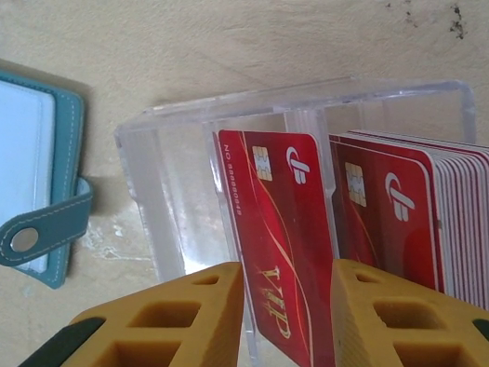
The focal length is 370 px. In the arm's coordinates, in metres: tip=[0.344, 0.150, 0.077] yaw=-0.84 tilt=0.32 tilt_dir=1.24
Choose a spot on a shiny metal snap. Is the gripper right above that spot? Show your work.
Shiny metal snap: pixel (24, 239)
Where the gripper would land: (296, 251)
Error right in the image ~ -0.106 m
Error up in the image ~ -0.011 m (as if seen from straight overhead; perspective puts the point's pixel above the landing spot)
Image right, in the arm's axes = (cos(yaw), sin(yaw)) = (cos(-0.84), sin(-0.84)) = (0.667, -0.745)
Image up, in the arm's axes = (-sin(yaw), cos(yaw)) = (0.745, 0.667)
Move = error right * image right + error up * image up = -0.106 * (0.667, -0.745) + (-0.011) * (0.745, 0.667) = (-0.079, 0.072) m
Target = tip + move = (0.344, 0.150) + (-0.079, 0.072) = (0.265, 0.222) m
Distance to move = sqrt((-0.079)**2 + 0.072**2) = 0.107 m
Lined up (within 0.02 m)? 0.107 >= 0.02, so no
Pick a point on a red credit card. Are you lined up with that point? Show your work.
Red credit card: pixel (272, 170)
Where the gripper would land: (296, 251)
Error right in the image ~ -0.008 m
Error up in the image ~ 0.023 m
Image right, in the arm's axes = (cos(yaw), sin(yaw)) = (cos(-0.84), sin(-0.84)) = (0.667, -0.745)
Image up, in the arm's axes = (-sin(yaw), cos(yaw)) = (0.745, 0.667)
Move = error right * image right + error up * image up = -0.008 * (0.667, -0.745) + 0.023 * (0.745, 0.667) = (0.012, 0.021) m
Target = tip + move = (0.344, 0.150) + (0.012, 0.021) = (0.356, 0.171) m
Distance to move = sqrt(0.012**2 + 0.021**2) = 0.024 m
Lined up (within 0.02 m)? 0.024 >= 0.02, so no
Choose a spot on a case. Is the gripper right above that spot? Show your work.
Case: pixel (173, 170)
Where the gripper would land: (296, 251)
Error right in the image ~ -0.065 m
Error up in the image ~ 0.008 m
Image right, in the arm's axes = (cos(yaw), sin(yaw)) = (cos(-0.84), sin(-0.84)) = (0.667, -0.745)
Image up, in the arm's axes = (-sin(yaw), cos(yaw)) = (0.745, 0.667)
Move = error right * image right + error up * image up = -0.065 * (0.667, -0.745) + 0.008 * (0.745, 0.667) = (-0.037, 0.054) m
Target = tip + move = (0.344, 0.150) + (-0.037, 0.054) = (0.307, 0.204) m
Distance to move = sqrt((-0.037)**2 + 0.054**2) = 0.065 m
Lined up (within 0.02 m)? 0.065 >= 0.02, so no
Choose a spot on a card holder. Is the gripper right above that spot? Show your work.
Card holder: pixel (43, 231)
Where the gripper would land: (296, 251)
Error right in the image ~ -0.104 m
Error up in the image ~ -0.010 m (as if seen from straight overhead; perspective puts the point's pixel above the landing spot)
Image right, in the arm's axes = (cos(yaw), sin(yaw)) = (cos(-0.84), sin(-0.84)) = (0.667, -0.745)
Image up, in the arm's axes = (-sin(yaw), cos(yaw)) = (0.745, 0.667)
Move = error right * image right + error up * image up = -0.104 * (0.667, -0.745) + (-0.010) * (0.745, 0.667) = (-0.077, 0.071) m
Target = tip + move = (0.344, 0.150) + (-0.077, 0.071) = (0.267, 0.221) m
Distance to move = sqrt((-0.077)**2 + 0.071**2) = 0.105 m
Lined up (within 0.02 m)? 0.105 >= 0.02, so no
